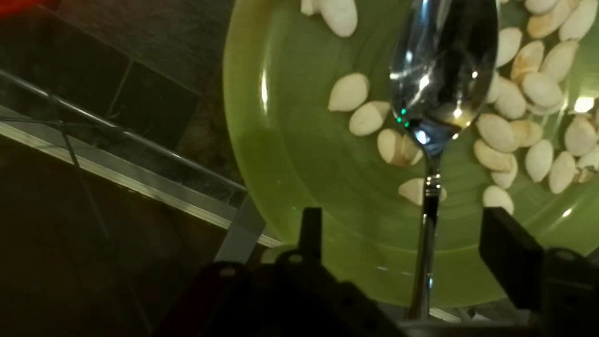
* **the green plate at pixel (x=297, y=164) to the point at (x=509, y=180) dist:** 9.8 cm
* **range delta the point at (x=114, y=110) minus the point at (x=20, y=216):** 26.6 cm
* **the point at (x=353, y=251) ↔ the point at (x=114, y=110) distance:** 85.3 cm
* **range the point at (x=547, y=16) to the point at (x=595, y=169):** 7.6 cm
* **viewer distance to the green plate at pixel (x=297, y=164):** 18.8 cm
* **the point at (x=509, y=180) camera depth:** 18.8 cm
* **the point at (x=33, y=88) ↔ the point at (x=20, y=216) distance:** 36.5 cm
* **the point at (x=33, y=88) depth:** 90.6 cm
